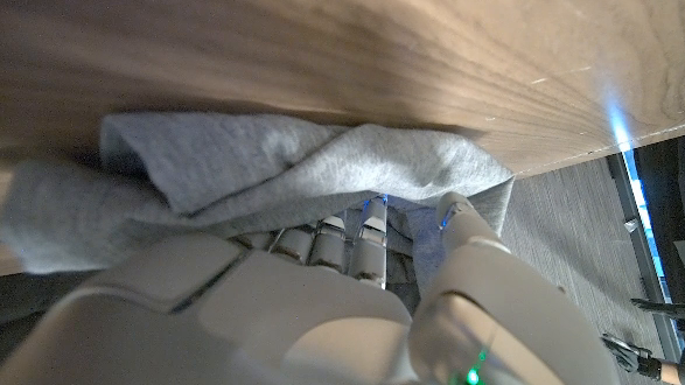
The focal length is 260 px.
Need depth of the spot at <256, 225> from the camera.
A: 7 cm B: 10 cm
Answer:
B
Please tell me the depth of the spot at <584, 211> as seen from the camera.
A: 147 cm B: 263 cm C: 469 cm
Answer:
A
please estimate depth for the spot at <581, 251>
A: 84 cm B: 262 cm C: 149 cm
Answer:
C
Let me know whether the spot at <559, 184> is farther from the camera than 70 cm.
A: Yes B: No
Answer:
A
